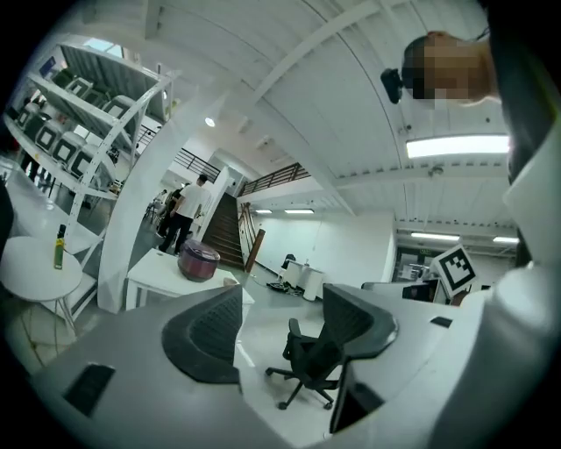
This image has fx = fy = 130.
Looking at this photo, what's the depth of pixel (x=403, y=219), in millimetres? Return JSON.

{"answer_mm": 2704}

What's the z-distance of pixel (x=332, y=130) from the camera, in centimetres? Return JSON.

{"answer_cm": 155.0}

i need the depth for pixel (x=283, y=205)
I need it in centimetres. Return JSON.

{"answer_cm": 497.9}

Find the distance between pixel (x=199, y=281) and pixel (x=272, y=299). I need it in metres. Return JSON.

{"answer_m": 1.830}

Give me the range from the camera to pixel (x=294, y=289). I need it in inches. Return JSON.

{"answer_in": 120.7}

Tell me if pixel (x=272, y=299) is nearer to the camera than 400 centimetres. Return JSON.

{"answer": true}

